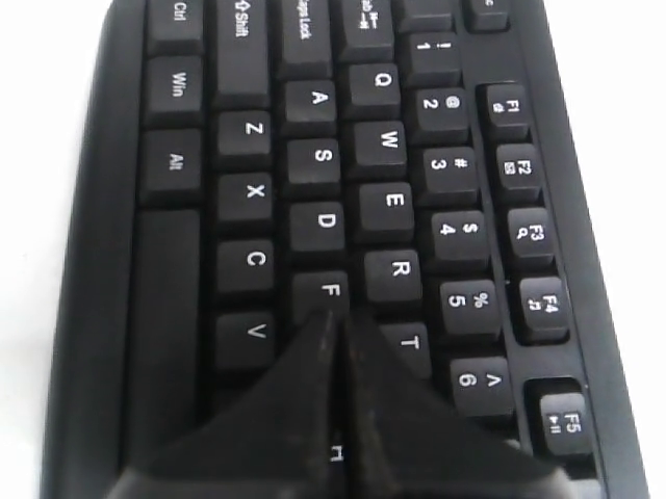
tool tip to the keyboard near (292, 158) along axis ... 4 cm
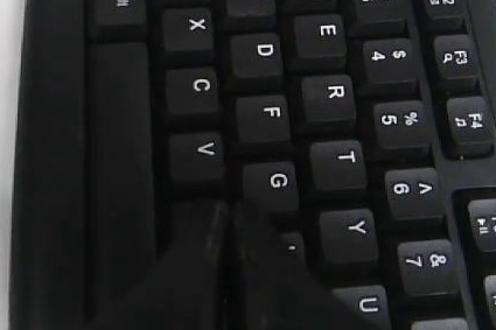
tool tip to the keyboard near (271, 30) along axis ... 7 cm
